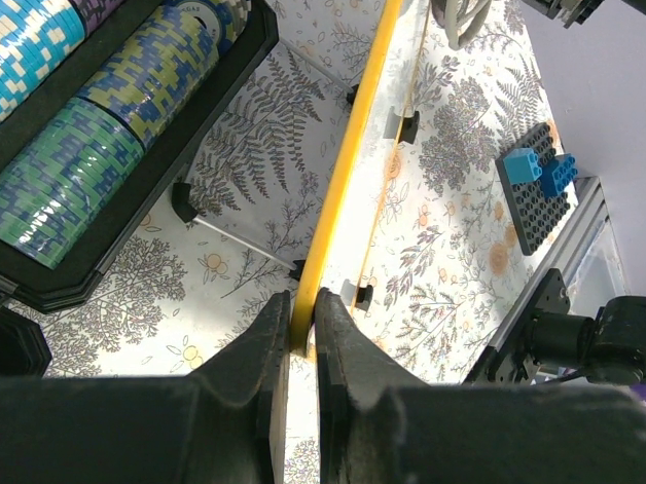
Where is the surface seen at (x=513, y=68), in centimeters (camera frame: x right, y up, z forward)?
(23.5, 21.4, 54.9)

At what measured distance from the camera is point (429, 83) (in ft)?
1.453

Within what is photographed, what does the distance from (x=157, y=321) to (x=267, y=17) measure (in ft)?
0.637

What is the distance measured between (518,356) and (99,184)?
1.600 ft

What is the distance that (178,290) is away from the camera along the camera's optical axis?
0.277 metres

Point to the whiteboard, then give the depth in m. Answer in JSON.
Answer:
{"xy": [343, 172], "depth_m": 0.141}

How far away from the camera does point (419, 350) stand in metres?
0.423

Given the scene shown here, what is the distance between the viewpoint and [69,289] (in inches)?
7.66

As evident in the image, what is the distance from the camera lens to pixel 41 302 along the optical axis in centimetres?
18.8

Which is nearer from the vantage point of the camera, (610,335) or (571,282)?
(610,335)

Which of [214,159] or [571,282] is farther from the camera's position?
[571,282]

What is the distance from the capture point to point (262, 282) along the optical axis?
0.316 m

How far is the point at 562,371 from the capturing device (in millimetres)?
531

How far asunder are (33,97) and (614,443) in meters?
0.226

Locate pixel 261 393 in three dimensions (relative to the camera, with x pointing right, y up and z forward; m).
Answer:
(-0.010, -0.024, 0.070)

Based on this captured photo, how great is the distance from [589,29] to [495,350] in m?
0.441

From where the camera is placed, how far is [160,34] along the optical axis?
0.212 metres

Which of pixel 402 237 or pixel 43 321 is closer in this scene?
pixel 43 321
